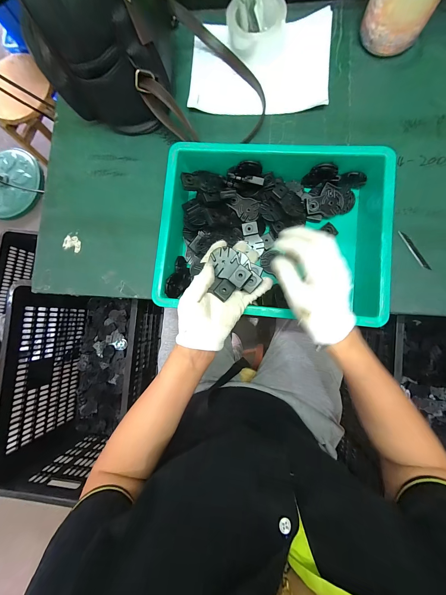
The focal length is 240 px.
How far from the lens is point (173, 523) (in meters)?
0.20

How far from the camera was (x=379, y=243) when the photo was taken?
1.136 ft

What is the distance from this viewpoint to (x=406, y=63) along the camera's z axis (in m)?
0.43

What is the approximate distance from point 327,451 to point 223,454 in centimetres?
30.8

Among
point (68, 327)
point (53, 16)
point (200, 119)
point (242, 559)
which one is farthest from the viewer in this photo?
point (68, 327)

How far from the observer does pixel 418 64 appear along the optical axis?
0.43 metres

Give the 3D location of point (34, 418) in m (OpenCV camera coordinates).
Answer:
(-0.558, 0.358, 0.707)

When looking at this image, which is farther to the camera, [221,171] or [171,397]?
[221,171]

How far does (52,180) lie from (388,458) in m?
0.72

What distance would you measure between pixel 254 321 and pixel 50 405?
0.82 m

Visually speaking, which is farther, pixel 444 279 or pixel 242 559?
pixel 444 279

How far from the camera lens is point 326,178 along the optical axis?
40.0cm

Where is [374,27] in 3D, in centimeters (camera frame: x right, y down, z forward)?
(25.8, -46.0, 40.6)

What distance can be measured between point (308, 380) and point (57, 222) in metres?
0.59

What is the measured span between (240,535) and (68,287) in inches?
18.25

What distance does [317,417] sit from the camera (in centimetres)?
47.4

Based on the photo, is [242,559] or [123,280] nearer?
[242,559]

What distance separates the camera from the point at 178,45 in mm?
464

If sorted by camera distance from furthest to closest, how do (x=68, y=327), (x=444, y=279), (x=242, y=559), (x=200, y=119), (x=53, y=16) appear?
1. (x=68, y=327)
2. (x=200, y=119)
3. (x=444, y=279)
4. (x=53, y=16)
5. (x=242, y=559)

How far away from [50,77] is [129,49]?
0.452ft

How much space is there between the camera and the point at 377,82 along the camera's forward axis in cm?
43.8

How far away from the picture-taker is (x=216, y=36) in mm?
448

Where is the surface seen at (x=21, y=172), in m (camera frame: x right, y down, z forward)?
(-1.025, -0.634, 1.212)
